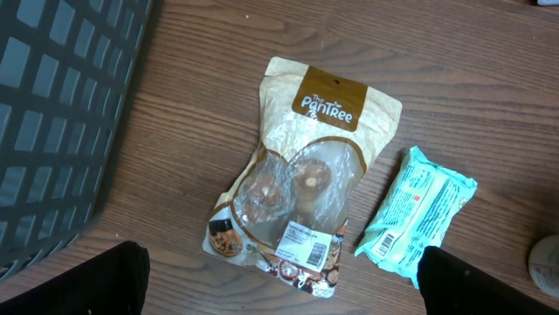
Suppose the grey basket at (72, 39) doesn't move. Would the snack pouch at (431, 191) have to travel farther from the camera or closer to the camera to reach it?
closer
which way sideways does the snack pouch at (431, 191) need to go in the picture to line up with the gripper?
left
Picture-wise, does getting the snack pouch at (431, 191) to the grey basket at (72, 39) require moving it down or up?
up
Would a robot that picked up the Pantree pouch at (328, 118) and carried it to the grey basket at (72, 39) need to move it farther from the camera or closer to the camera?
closer
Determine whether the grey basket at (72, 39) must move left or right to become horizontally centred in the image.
right
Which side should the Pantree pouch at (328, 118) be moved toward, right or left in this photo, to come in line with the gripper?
left
